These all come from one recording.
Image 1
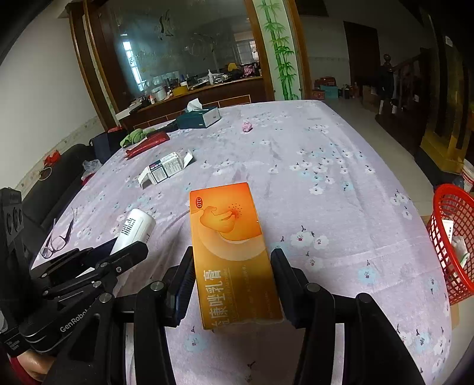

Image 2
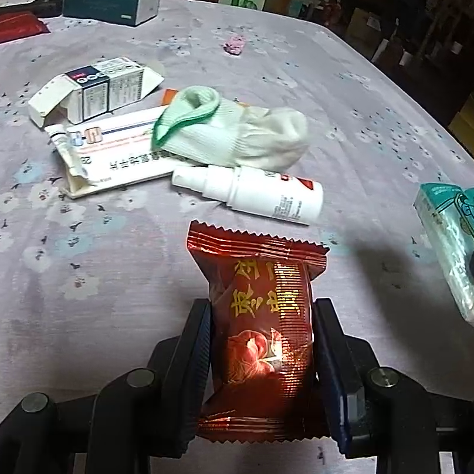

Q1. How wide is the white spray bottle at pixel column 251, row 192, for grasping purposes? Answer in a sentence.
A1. The real-world width of the white spray bottle at pixel column 251, row 192 is close to 1.2 inches.

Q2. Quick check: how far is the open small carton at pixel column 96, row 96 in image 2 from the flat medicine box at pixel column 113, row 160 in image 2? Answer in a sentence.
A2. The distance of the open small carton at pixel column 96, row 96 in image 2 from the flat medicine box at pixel column 113, row 160 in image 2 is about 3.6 inches.

